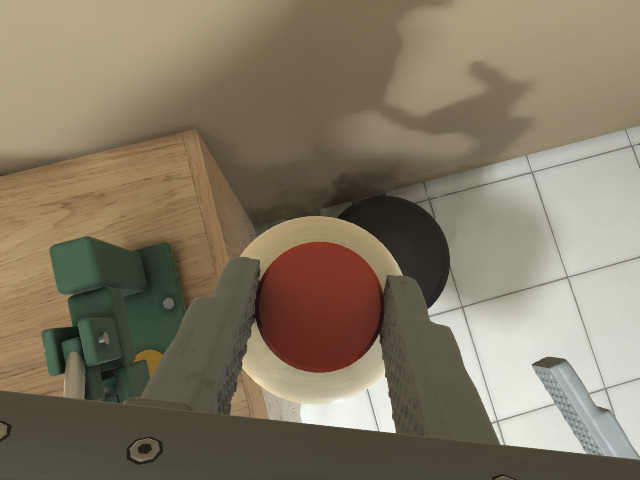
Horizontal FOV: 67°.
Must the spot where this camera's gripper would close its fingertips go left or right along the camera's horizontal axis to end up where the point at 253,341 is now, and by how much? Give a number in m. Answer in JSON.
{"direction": "left", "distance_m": 0.024}

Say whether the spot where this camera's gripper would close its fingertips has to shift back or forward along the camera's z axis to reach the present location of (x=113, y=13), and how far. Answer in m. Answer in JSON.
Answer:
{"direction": "forward", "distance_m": 0.194}

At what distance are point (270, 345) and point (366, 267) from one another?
0.039 meters

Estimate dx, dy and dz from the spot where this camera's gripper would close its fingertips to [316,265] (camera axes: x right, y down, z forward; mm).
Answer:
(-1, -10, -10)

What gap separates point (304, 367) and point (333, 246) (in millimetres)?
39

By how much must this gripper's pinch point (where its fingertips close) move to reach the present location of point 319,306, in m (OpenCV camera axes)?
(0.000, 0.003, -0.012)

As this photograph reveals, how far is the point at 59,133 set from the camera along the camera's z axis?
512mm

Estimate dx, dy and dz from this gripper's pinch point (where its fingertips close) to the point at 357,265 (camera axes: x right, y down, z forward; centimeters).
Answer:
(1.2, -1.0, -0.9)

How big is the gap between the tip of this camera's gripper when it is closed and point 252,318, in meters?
0.026

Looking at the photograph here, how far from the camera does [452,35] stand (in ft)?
1.753

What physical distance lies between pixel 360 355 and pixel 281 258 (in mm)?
39

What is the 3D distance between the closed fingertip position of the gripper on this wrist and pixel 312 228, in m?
0.033

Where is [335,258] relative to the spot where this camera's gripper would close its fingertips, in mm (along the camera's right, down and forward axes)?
(5, -12, -9)

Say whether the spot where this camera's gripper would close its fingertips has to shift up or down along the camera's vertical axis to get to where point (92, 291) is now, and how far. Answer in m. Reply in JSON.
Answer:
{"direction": "down", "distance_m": 0.027}

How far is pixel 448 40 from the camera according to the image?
544 mm

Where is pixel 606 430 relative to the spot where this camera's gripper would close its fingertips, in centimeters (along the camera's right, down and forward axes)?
(13.2, 7.0, 6.0)

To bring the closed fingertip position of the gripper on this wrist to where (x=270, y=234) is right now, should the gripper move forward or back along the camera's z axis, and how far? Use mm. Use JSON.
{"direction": "forward", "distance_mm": 35}

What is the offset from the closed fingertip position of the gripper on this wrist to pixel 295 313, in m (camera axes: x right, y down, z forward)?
(-0.008, 0.005, -0.012)

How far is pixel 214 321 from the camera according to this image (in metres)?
0.119

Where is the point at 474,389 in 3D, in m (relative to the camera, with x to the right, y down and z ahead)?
(0.034, 0.033, 0.108)
